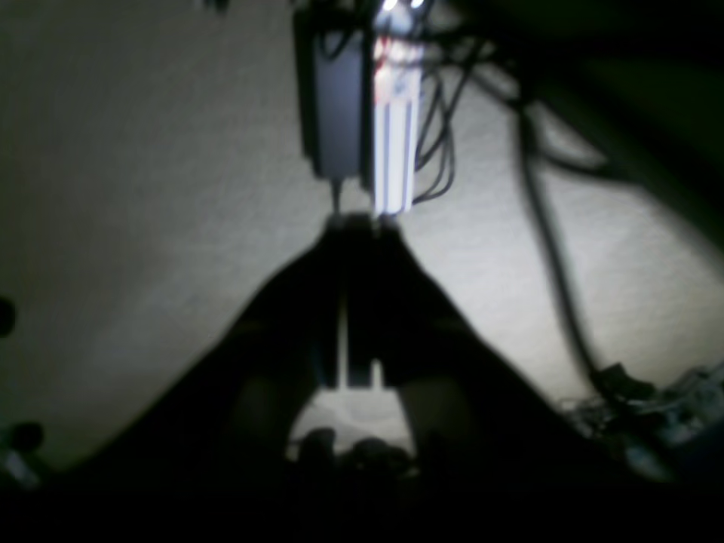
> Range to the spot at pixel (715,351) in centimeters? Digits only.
124.7
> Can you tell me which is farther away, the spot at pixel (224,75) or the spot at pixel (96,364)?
spot at pixel (96,364)
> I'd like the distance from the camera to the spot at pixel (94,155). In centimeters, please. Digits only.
57.0
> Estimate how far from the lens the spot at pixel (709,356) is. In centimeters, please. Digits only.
126.4
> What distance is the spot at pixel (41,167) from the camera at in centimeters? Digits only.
56.9
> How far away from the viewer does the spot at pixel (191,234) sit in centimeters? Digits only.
68.3
